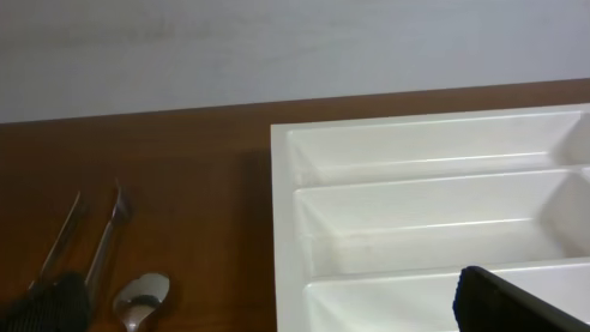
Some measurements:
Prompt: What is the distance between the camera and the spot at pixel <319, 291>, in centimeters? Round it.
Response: Around 25 cm.

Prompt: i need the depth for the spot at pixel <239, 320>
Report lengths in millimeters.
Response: Roughly 287 mm.

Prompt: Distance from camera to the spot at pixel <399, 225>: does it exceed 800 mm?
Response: no

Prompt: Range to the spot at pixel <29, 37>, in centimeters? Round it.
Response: The spot at pixel <29, 37> sits about 55 cm away.

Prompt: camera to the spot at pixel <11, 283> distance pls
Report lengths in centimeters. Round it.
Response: About 32 cm from the camera.

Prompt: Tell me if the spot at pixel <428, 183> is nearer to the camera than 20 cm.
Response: no

